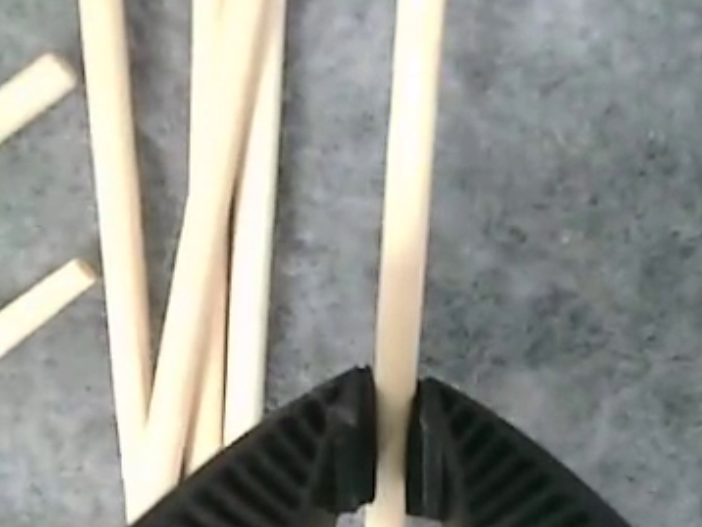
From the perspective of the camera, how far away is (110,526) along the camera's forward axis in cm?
14.5

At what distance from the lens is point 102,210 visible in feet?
0.443

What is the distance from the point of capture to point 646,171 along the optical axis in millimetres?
123

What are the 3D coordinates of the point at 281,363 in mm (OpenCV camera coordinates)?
(-10, 15, 136)

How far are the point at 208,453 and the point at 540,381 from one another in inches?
2.03

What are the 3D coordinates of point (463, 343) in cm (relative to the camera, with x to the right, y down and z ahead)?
(1.7, 1.2, 13.2)

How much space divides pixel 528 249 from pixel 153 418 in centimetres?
6.1

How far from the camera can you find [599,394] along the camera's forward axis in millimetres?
129

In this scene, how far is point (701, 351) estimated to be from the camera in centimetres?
12.6

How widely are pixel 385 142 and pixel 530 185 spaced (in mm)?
22

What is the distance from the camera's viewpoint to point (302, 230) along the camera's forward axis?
5.23 inches

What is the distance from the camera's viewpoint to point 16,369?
0.471 ft

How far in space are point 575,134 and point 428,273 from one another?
30 mm

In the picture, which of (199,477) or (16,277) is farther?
(16,277)

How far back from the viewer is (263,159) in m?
0.129

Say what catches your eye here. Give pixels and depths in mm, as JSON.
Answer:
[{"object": "single stick", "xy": [414, 83], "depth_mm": 116}]
